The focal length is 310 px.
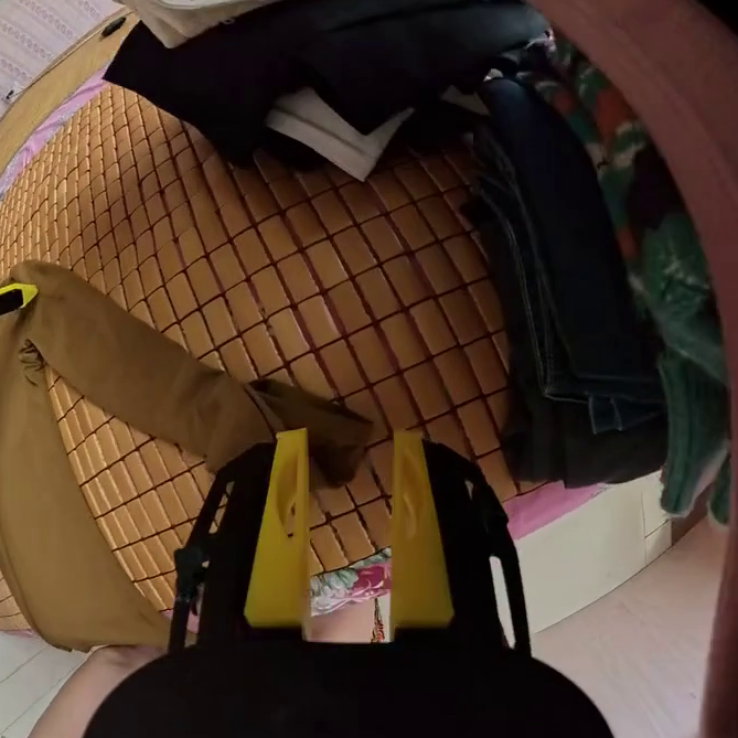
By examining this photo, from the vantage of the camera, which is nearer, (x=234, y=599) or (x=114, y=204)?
(x=234, y=599)

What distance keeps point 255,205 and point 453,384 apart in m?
0.202

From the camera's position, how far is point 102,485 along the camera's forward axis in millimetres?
212

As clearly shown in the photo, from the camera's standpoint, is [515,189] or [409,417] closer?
[515,189]

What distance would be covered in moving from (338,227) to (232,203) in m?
0.094

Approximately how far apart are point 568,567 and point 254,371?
35.91 inches

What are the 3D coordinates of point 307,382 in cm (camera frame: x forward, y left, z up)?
(20.9, 4.2, -0.8)

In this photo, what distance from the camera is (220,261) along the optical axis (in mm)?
221

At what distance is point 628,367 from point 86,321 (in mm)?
397

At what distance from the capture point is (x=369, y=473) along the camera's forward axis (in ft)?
0.663

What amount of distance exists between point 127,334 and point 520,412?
31.0 cm

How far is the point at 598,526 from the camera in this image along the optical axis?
626 mm

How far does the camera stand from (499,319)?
20.4 cm

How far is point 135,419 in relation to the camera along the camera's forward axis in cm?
21.4

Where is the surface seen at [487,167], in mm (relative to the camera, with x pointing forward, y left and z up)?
(180, -78, 136)

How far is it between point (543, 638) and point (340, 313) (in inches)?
40.81

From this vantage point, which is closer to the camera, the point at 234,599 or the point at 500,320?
the point at 234,599

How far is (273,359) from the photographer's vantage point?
212 millimetres

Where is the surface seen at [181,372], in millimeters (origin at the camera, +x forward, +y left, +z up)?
(213, 143, 2)

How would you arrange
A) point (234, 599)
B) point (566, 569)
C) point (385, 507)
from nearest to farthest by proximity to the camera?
point (234, 599), point (385, 507), point (566, 569)

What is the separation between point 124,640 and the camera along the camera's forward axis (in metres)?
0.209

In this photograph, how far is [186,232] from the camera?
22.6 centimetres

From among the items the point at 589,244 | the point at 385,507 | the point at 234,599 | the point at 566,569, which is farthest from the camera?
the point at 566,569
